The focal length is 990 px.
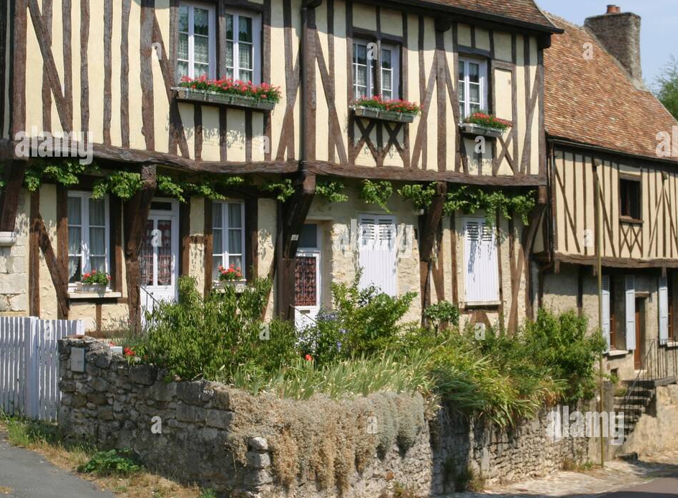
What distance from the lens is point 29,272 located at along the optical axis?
12758 mm

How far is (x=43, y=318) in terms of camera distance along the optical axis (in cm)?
1250

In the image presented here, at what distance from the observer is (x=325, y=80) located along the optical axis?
1525cm

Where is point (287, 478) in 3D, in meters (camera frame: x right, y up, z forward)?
(-0.51, -2.32, 9.92)

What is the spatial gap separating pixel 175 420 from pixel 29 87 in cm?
482

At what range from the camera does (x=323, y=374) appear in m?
11.2

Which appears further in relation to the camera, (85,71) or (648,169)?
(648,169)

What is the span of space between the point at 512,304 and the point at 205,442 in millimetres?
9707

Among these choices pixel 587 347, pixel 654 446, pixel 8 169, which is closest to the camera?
pixel 8 169

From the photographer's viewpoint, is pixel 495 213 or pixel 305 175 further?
pixel 495 213

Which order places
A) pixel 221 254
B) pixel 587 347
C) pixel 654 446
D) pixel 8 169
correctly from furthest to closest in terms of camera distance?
1. pixel 654 446
2. pixel 587 347
3. pixel 221 254
4. pixel 8 169

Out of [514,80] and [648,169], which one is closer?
[514,80]

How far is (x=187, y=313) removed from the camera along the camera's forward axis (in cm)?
1065

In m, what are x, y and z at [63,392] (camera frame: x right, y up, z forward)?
(-3.22, -1.68, 11.62)

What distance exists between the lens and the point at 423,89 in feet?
54.2

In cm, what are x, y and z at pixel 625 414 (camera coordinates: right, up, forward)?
(587, -339, 2002)

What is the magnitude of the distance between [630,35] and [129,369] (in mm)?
19366

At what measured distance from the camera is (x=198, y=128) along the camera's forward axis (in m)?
13.9

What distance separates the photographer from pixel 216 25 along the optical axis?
1418cm

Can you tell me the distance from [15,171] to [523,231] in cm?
989

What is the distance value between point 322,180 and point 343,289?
2.00 m

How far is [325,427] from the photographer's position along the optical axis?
10.4 meters

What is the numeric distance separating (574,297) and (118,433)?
1205 cm
